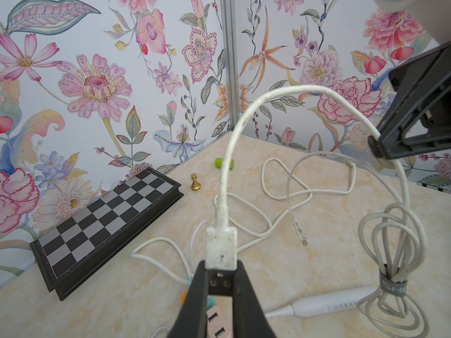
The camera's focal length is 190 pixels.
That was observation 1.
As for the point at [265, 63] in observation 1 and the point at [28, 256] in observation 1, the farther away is the point at [265, 63] in observation 1.
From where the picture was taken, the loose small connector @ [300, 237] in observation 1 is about 41cm away.
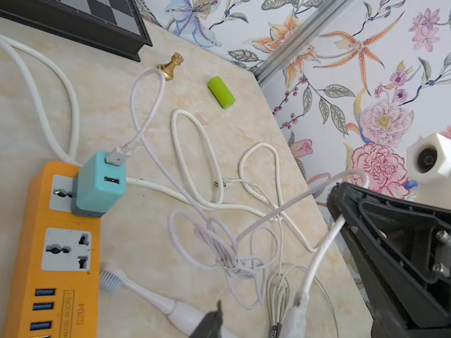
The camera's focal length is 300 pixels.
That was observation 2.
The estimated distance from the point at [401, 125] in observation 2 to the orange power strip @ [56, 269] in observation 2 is 68cm.
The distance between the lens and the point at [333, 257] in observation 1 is 37cm.
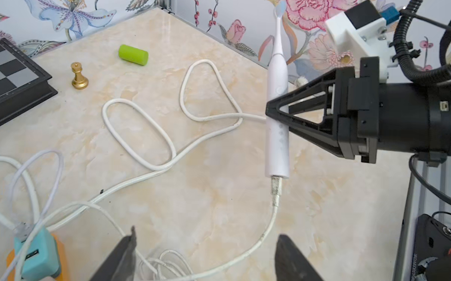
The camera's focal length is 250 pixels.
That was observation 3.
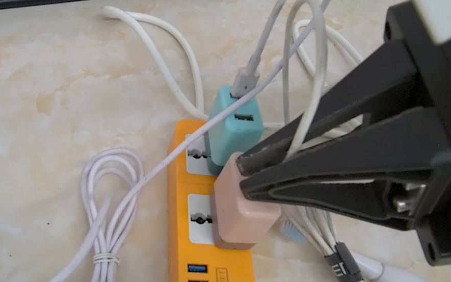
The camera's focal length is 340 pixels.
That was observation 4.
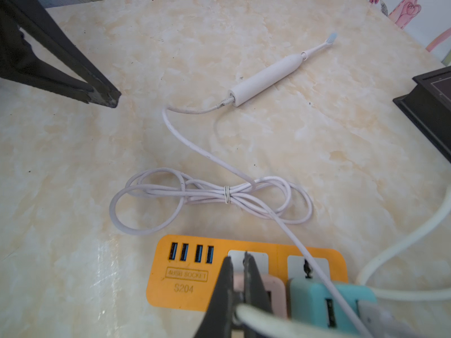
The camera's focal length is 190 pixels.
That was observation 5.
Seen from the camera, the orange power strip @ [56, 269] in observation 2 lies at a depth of 28cm.
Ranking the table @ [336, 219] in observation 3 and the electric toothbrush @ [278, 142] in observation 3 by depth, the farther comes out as the table.
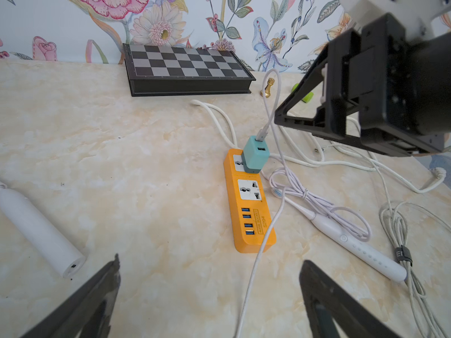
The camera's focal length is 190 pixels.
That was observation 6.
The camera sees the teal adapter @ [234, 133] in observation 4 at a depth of 21cm.
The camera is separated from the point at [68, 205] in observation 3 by 33cm.
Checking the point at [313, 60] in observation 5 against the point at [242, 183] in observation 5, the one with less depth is the point at [242, 183] in observation 5.
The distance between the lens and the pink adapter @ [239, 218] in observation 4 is 18cm.
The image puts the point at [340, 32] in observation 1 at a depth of 51cm.
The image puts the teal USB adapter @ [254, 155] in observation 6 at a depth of 29cm.
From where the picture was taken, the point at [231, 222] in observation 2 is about 48cm away.
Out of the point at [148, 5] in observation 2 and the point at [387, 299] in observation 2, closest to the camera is the point at [387, 299] in observation 2.
